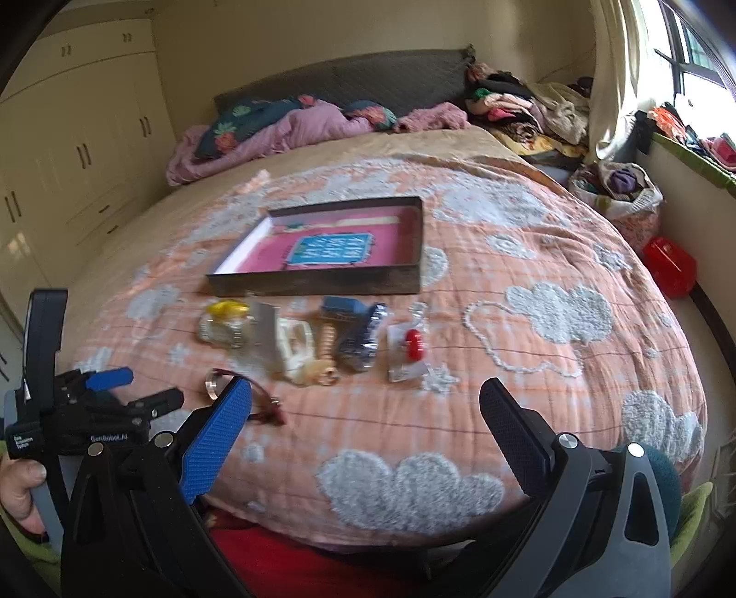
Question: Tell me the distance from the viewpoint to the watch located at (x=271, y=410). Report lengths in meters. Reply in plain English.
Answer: The camera's distance to the watch located at (x=271, y=410) comes out to 0.244 m.

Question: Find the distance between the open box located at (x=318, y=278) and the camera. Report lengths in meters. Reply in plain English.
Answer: The open box located at (x=318, y=278) appears at a camera distance of 0.334 m.

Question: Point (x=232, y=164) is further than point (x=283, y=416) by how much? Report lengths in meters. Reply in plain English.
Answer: With point (x=283, y=416) set to zero depth, point (x=232, y=164) sits at 1.182 m.

